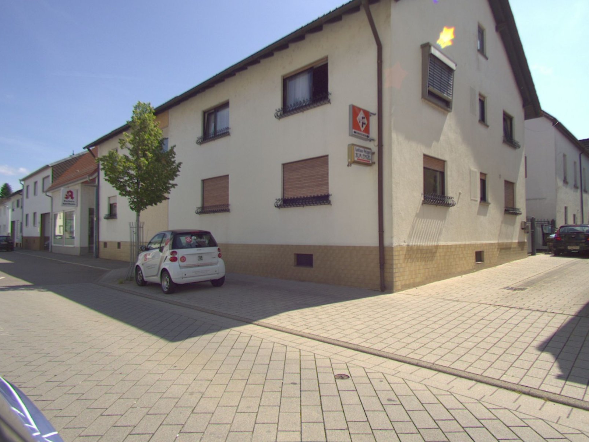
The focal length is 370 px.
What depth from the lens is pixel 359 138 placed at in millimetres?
9402

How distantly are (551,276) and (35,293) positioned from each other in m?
13.7

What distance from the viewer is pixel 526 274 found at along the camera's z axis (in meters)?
10.5

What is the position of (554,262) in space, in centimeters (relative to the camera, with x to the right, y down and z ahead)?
(971, 152, 1330)

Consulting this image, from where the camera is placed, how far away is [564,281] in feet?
30.7

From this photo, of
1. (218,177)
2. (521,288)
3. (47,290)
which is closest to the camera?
(521,288)

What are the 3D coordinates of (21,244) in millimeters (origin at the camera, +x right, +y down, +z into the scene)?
(-32553, 2765, 45490)

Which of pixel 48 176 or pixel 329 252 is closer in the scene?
pixel 329 252

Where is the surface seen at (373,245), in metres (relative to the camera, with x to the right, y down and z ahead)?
(1.96, 0.58, 8.97)

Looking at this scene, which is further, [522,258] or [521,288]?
[522,258]

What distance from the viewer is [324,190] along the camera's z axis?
1034cm

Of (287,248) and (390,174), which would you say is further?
(287,248)

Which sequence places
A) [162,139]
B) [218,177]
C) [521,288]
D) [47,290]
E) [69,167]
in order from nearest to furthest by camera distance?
[521,288], [47,290], [162,139], [218,177], [69,167]

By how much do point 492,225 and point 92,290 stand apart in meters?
12.9

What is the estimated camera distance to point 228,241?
13484mm

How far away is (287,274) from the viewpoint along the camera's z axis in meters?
11.2

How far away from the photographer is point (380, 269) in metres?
8.85

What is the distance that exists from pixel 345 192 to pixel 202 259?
4.07 metres

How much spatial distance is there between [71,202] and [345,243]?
24.5 metres

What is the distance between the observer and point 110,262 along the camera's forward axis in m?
20.3

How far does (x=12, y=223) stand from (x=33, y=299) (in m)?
53.5

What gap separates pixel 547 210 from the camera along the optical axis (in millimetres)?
20086

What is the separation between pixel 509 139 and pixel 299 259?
32.3 ft
